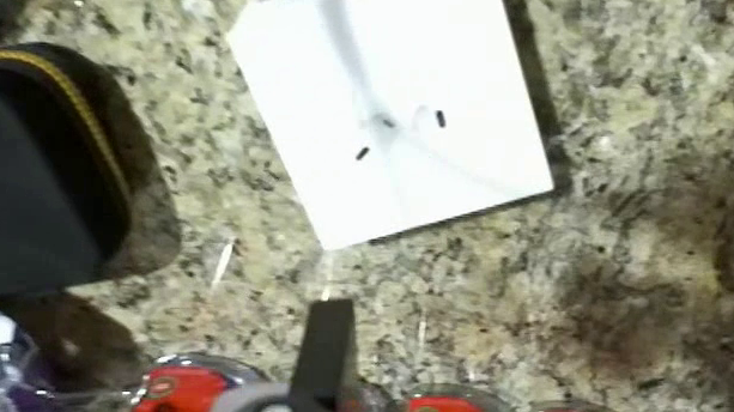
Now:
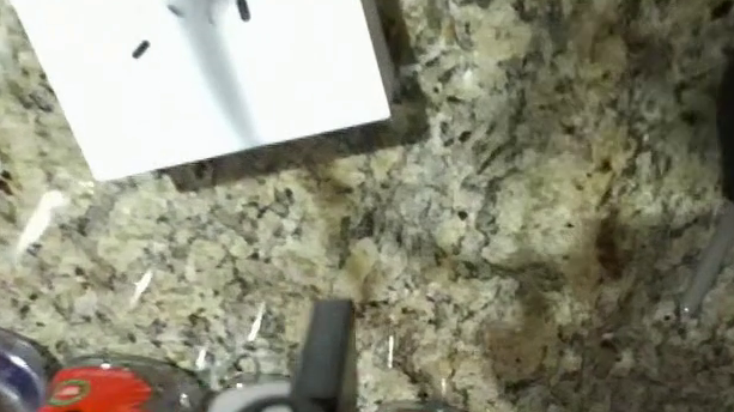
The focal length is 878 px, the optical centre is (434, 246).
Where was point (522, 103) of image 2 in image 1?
[650, 159]
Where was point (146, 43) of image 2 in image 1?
[367, 147]
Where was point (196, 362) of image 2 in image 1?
[382, 377]
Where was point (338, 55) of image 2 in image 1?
[513, 146]
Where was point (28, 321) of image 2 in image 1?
[249, 352]
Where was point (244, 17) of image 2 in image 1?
[442, 124]
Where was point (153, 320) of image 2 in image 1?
hidden
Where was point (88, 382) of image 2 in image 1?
hidden
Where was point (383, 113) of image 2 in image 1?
[548, 186]
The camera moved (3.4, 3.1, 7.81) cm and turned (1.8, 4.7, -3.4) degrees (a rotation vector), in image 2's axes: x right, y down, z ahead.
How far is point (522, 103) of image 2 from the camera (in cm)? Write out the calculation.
Match in image 1: (650, 159)
Lens distortion: small
With the camera's turn undone = (650, 159) rotated by (-1.8, -4.7, 3.4) degrees = (578, 199)
Shift in y = 199 − 103 = 96 px
Pixels from centre = 199 − 246 = -47 px
Depth = (focal length × move down − pixels from centre × move ahead) ÷ shift = (878 × 3.1 − (-47) × 7.81) ÷ 96 = (2721.8 − (-367.07)) ÷ 96 = 3088.87 ÷ 96 = 32.2 cm
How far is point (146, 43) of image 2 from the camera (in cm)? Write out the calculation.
Match in image 1: (367, 147)
Lens distortion: small
With the camera's turn undone = (367, 147) rotated by (-1.8, -4.7, 3.4) degrees = (300, 168)
Shift in x = 300 − 146 = 154 px
Pixels from centre = 300 − 434 = -134 px
Depth = (focal length × move right − pixels from centre × move ahead) ÷ shift = (878 × 3.4 − (-134) × 7.81) ÷ 154 = (2985.2 − (-1046.54)) ÷ 154 = 4031.74 ÷ 154 = 26.2 cm
